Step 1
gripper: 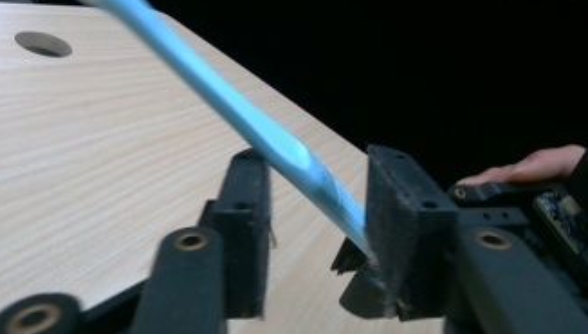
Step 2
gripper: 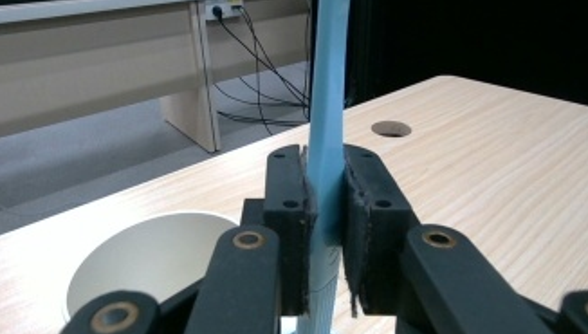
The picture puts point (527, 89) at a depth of 110.7 cm.
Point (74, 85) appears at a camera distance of 143.3 cm.
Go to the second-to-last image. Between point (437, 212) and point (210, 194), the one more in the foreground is point (437, 212).
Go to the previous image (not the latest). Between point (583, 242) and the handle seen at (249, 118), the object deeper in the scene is point (583, 242).
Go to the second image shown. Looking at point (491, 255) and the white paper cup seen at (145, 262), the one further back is point (491, 255).
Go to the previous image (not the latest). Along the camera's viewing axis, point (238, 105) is 9.0 cm out.
